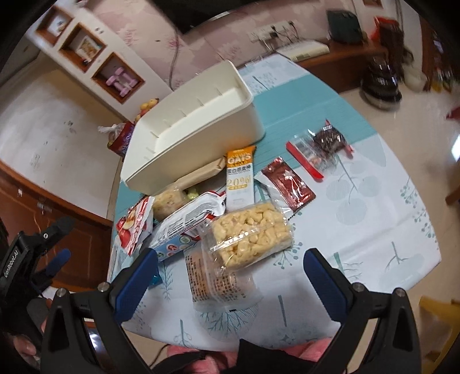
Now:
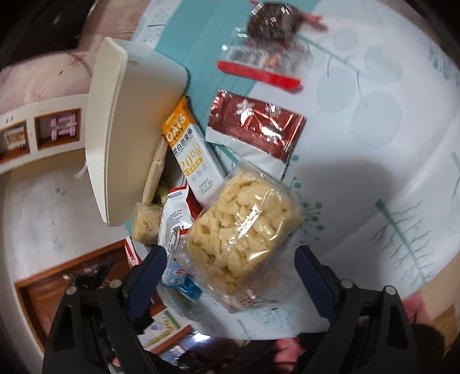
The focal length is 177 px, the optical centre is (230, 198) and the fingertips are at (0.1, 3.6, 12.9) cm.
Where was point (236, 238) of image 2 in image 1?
[252, 232]
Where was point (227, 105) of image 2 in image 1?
[280, 167]
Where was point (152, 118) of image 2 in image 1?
[225, 142]
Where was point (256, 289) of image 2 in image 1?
[236, 279]
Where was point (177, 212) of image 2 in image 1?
[212, 203]
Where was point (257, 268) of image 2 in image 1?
[254, 256]
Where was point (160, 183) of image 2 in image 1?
[198, 183]
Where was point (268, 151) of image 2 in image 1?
[287, 202]
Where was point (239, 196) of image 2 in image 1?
[265, 212]
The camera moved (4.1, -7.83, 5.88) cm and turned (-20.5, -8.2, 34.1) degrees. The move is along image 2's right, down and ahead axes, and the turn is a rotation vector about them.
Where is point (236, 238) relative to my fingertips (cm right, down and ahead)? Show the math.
Match in image 1: (252, 232)
Lens distortion: small
Corrected for the turn = (252, 232) rotated by (20.5, 8.2, -34.1) degrees = (275, 145)
Parallax in y = 145 - 238 = -93 px
Pixels from centre = 145 - 198 = -53 px
Depth = (focal length × move down - pixels from centre × move ahead) / parallax = (177 × (-7.83) - (-53) × 5.88) / (-93) = (-1385.91 - (-311.64)) / (-93) = -1074.27 / (-93) = 11.6 cm
Right of the camera = (x - centre x) × depth / focal length = (236 - 230) × 11.6 / 177 = 0.4 cm
Down from the camera = (y - centre y) × depth / focal length = (238 - 198) × 11.6 / 177 = 2.6 cm
Offset = (right, down, depth) - fingertips = (0.4, 2.6, 11.6) - (0.1, 3.6, 12.9) = (0.3, -1.0, -1.3) cm
Would the fingertips close on that exact spot? maybe
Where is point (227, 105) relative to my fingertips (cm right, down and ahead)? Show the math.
Match in image 1: (280, 167)
Lens distortion: too large to triangulate
Estimated depth ≈ 12.5 cm
Right of the camera ≈ -0.2 cm
Down from the camera ≈ -7.3 cm
Offset = (right, down, depth) - fingertips = (-0.2, -7.3, 12.5) - (0.1, 3.6, 12.9) = (-0.3, -10.9, -0.4) cm
Would the fingertips close on that exact spot? no
